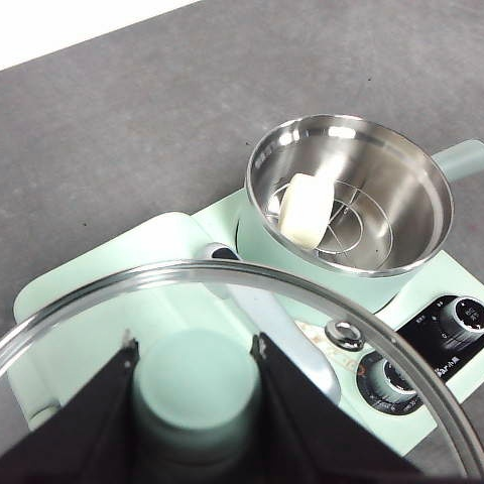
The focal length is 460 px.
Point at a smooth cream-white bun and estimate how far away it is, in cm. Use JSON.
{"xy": [307, 211], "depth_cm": 36.2}
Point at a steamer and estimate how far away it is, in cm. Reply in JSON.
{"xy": [392, 171], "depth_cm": 38.5}
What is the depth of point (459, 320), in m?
0.370
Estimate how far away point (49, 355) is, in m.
0.324
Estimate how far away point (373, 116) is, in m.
0.613
